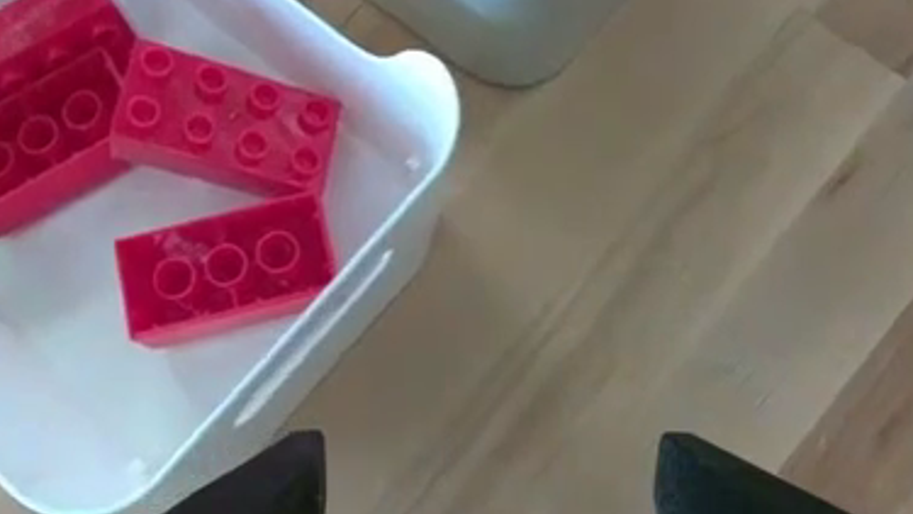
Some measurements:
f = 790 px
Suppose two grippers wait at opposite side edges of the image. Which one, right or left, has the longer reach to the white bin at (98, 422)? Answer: Right.
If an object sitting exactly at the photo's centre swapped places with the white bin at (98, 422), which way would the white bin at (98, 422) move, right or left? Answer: Right.
